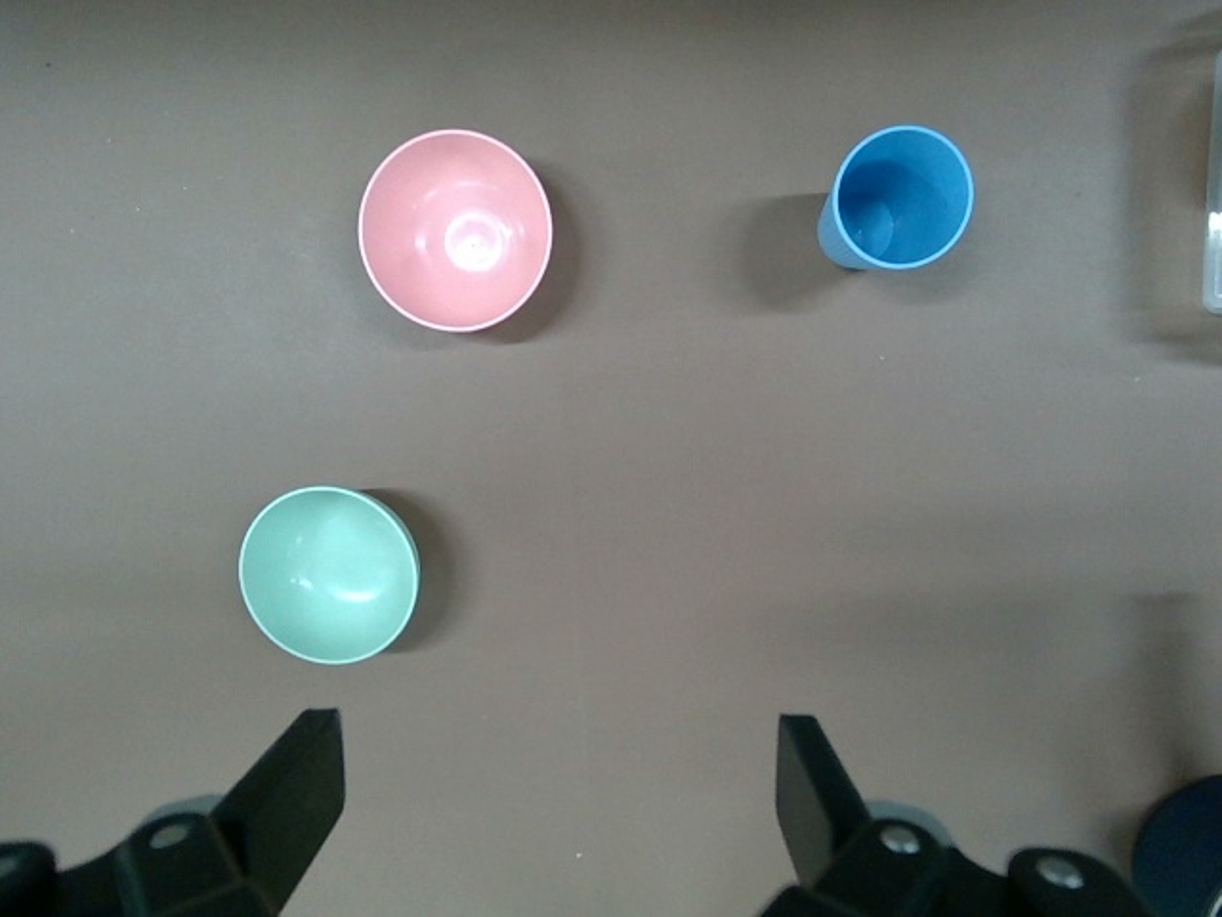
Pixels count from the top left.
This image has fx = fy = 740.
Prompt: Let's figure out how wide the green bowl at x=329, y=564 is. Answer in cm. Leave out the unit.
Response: 13.1

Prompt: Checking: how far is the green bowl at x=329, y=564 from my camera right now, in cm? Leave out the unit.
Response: 59.0

